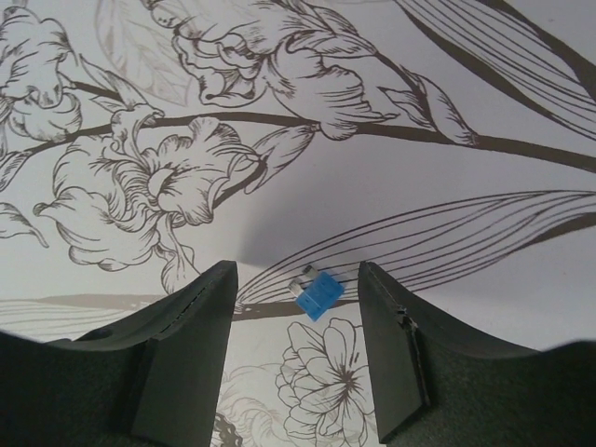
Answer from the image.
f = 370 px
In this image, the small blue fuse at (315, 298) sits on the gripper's right.
